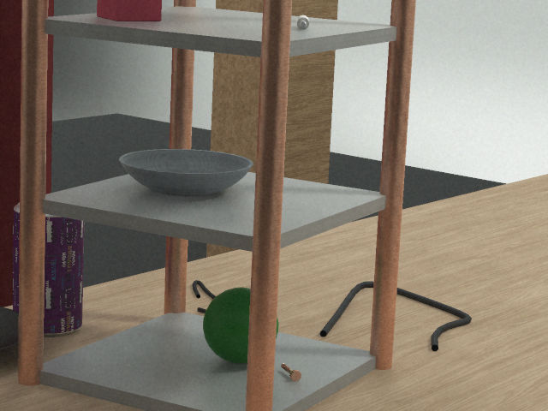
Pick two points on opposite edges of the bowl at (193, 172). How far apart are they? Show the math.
Actual size ≈ 10.2 cm
Endpoints: (128, 172), (247, 172)
Size in the image = 247 - 128 = 119 px
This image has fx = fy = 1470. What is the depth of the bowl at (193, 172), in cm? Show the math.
Depth = focal length · actual size / size in the image = 1470 · 10.2 / 119 = 126.0 cm
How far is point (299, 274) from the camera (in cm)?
165.5
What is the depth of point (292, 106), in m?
4.408
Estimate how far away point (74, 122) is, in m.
7.340
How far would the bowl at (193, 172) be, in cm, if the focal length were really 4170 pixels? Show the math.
Depth = focal length · actual size / size in the image = 4170 · 10.2 / 119 = 357.4 cm
